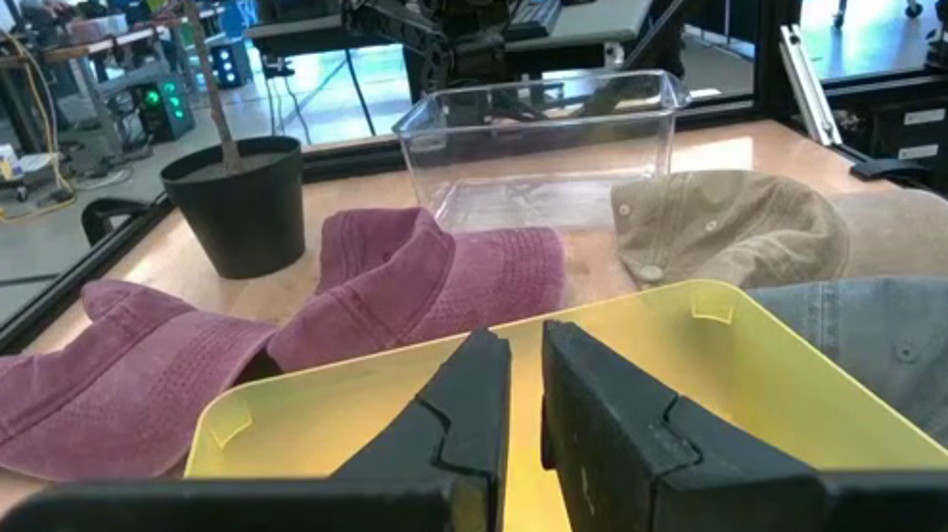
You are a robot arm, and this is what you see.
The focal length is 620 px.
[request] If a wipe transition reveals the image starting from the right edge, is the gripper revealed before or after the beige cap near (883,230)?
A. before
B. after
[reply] B
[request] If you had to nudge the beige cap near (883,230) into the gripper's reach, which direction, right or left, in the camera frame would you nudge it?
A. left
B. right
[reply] A
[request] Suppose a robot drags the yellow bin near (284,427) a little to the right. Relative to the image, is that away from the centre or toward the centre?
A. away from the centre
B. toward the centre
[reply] B
